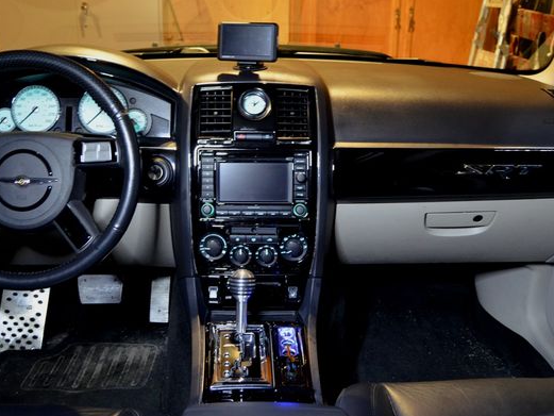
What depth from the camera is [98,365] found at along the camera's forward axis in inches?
98.5

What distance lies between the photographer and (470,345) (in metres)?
2.67

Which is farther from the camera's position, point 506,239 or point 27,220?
point 506,239

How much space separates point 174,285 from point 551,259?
151cm

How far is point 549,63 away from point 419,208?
0.77 m

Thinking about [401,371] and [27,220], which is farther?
[401,371]

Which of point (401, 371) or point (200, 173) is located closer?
point (200, 173)

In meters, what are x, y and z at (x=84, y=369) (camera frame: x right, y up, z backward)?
(-0.77, -0.64, -2.47)

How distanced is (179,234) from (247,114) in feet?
1.39

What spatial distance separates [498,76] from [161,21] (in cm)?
349

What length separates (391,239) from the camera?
2.19 meters

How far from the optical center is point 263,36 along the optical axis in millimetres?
1797

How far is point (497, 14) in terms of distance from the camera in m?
3.77

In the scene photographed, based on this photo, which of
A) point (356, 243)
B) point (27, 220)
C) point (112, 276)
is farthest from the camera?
point (112, 276)

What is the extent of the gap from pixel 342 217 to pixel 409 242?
0.28 metres

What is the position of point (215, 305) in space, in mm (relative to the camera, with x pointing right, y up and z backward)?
(-192, -304, -1945)

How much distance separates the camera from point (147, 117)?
6.26 feet

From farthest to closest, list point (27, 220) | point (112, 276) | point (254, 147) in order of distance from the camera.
point (112, 276)
point (254, 147)
point (27, 220)

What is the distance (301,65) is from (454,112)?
1.69ft

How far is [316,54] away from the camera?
7.99ft

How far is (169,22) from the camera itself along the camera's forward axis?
16.8ft

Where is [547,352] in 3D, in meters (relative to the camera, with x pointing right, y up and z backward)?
(1.02, -0.55, -2.43)

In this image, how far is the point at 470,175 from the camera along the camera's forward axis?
2023 mm
